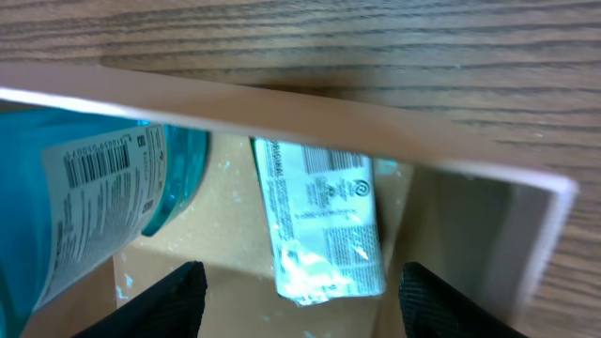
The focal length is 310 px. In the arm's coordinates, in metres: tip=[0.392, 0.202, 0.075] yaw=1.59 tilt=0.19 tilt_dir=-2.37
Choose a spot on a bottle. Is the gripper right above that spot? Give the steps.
Bottle: at (100, 173)
Going straight down, the gripper lands at: (312, 210)
Gap right in the image ~ -0.065 m
Gap up in the image ~ 0.030 m
Image right, in the arm's axes = (cos(yaw), sin(yaw)) = (cos(1.59), sin(1.59)) = (-0.019, 1.000)
Image up, in the arm's axes = (-sin(yaw), cos(yaw)) = (-1.000, -0.019)
Move = gap right * image right + gap up * image up = -0.065 * (-0.019, 1.000) + 0.030 * (-1.000, -0.019) = (-0.029, -0.066) m
Target = tip + move = (0.392, 0.202) + (-0.029, -0.066) = (0.363, 0.136) m
Length of the move = sqrt((-0.029)**2 + (-0.066)**2) = 0.072 m
Lined up (within 0.02 m)? 0.072 >= 0.02, so no
